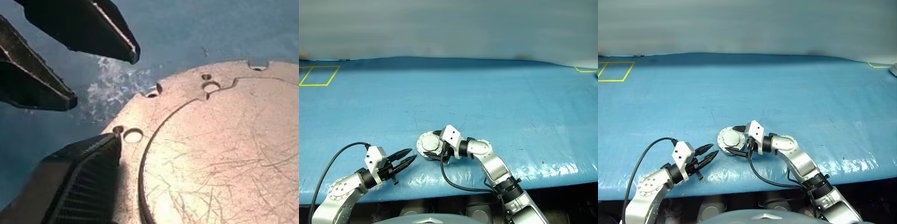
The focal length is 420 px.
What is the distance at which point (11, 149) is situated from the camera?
0.175m

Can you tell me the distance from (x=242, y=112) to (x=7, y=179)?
100 mm

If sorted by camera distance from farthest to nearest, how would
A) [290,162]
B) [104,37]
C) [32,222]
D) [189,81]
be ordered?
[104,37] > [189,81] > [290,162] > [32,222]

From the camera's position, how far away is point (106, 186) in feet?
0.304

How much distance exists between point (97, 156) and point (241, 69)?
5.4 cm

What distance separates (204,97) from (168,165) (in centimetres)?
2.2

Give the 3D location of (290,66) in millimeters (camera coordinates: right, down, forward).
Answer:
(41, -13, 119)

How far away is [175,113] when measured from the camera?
0.106 meters

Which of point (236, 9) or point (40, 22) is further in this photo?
point (236, 9)

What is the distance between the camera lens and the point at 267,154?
93 mm

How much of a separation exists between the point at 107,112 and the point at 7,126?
0.042 metres

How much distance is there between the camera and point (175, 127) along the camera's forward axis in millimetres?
103

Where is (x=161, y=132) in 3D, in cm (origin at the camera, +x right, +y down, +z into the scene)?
(0.3, 0.5, 10.3)

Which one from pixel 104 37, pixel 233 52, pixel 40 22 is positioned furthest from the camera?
pixel 233 52

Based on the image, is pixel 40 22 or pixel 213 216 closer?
pixel 213 216

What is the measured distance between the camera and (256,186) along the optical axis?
88mm

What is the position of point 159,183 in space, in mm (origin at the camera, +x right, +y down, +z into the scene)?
(2, 16, 93)

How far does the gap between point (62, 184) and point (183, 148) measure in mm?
33

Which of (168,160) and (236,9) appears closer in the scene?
(168,160)

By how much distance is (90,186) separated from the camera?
8.5cm

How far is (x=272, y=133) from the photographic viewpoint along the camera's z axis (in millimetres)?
97

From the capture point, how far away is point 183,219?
3.36 inches
